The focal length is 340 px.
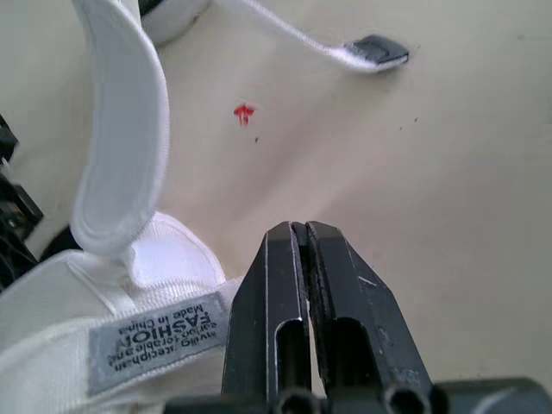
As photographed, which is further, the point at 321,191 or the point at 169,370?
the point at 321,191

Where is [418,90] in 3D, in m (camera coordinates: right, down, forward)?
(0.056, -0.047, 0.133)

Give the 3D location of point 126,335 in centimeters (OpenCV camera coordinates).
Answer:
(-4.1, 3.5, 9.1)

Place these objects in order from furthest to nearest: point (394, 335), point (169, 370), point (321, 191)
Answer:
point (321, 191) → point (169, 370) → point (394, 335)

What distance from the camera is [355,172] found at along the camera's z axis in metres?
0.133

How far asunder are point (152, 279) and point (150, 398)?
3.3cm

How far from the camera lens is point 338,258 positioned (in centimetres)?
7.5

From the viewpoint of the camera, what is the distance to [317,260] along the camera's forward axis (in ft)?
0.246

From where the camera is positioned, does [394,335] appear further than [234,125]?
No

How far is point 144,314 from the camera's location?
0.314ft

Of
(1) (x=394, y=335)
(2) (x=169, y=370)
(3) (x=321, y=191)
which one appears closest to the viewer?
(1) (x=394, y=335)

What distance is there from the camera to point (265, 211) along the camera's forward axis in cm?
14.7

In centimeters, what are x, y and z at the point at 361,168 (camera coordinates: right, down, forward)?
(3.3, -1.5, 13.2)

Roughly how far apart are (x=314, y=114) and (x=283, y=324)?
0.110 meters

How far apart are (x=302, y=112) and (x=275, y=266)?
0.322 feet

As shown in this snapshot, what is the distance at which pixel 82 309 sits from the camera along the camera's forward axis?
10.8 centimetres

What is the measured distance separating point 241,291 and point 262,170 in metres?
0.090

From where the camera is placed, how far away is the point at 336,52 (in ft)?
0.454

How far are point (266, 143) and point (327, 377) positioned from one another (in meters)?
0.112

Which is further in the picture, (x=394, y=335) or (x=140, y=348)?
(x=140, y=348)

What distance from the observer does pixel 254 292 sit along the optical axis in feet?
0.229

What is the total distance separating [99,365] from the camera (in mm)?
86
